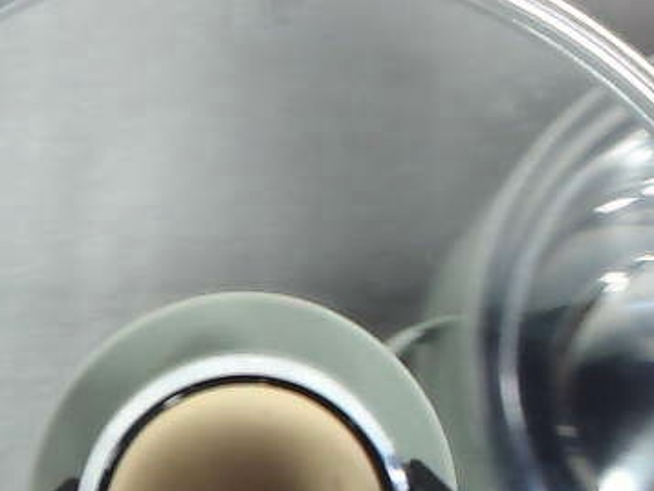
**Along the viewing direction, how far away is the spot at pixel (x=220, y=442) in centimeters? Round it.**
11 cm

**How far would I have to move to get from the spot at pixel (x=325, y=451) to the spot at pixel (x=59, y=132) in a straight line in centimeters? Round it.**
39 cm

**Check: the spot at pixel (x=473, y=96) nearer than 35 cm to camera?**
No

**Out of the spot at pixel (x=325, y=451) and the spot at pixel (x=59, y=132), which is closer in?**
The spot at pixel (x=325, y=451)

